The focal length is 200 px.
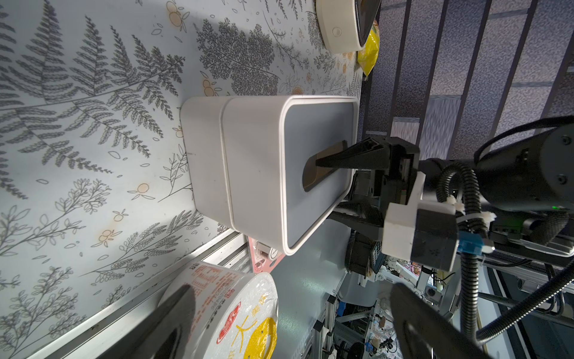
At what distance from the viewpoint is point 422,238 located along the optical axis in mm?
142

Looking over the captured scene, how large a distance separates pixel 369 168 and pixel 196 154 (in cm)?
17.4

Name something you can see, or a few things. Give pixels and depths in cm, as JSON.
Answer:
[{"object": "white tissue box", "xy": [254, 173], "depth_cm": 15.4}]

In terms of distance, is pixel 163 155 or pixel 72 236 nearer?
pixel 72 236

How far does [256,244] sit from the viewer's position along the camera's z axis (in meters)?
0.31

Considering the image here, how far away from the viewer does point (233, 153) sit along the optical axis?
162mm

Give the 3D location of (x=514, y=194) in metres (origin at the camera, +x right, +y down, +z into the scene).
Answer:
(0.183, 0.013, 0.163)

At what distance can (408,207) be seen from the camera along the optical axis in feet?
0.53

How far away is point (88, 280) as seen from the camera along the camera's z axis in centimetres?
15.5

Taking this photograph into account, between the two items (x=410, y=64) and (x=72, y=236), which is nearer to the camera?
(x=72, y=236)

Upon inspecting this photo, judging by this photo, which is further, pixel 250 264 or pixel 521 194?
pixel 250 264

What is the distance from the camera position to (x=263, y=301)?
19.4cm

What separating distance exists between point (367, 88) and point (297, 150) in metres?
0.68

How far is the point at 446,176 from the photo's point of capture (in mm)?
200

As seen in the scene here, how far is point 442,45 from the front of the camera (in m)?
0.58

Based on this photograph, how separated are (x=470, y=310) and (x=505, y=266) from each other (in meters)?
0.41

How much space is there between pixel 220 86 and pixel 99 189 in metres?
0.14

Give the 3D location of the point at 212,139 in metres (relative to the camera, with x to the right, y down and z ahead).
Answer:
(-0.066, -0.031, 0.171)
